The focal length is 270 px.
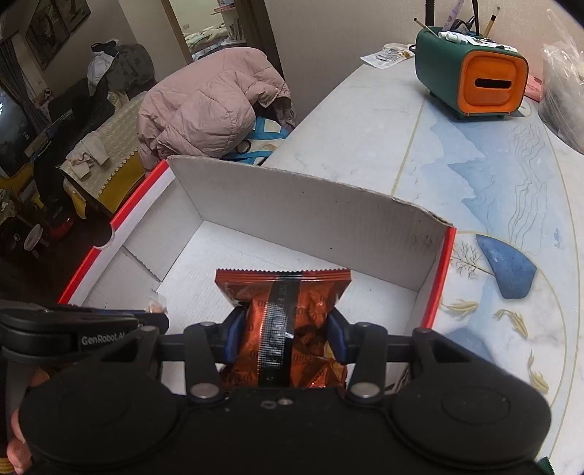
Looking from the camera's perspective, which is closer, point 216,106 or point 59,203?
point 216,106

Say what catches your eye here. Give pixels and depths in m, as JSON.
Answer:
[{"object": "orange foil packet", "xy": [288, 318], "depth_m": 0.118}]

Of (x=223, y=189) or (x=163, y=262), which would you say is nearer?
(x=223, y=189)

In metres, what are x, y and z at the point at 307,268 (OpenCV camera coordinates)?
(0.021, 0.020, 0.272)

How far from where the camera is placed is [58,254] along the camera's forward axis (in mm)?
1535

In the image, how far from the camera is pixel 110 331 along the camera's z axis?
114 millimetres

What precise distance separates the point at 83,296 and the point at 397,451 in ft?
0.894

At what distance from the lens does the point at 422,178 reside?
309 millimetres

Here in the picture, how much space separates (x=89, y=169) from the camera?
3.779 ft

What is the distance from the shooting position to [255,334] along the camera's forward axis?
11.9cm

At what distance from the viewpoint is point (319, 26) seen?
74.3cm

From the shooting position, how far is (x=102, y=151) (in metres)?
1.171

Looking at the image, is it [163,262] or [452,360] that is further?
[163,262]

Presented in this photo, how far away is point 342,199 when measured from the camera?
0.193m

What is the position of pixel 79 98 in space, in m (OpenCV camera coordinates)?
(-1.496, -1.087, 1.303)

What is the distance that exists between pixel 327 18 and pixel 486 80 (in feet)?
2.303

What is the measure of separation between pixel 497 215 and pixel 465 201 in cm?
4.7

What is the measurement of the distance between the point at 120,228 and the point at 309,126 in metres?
0.326
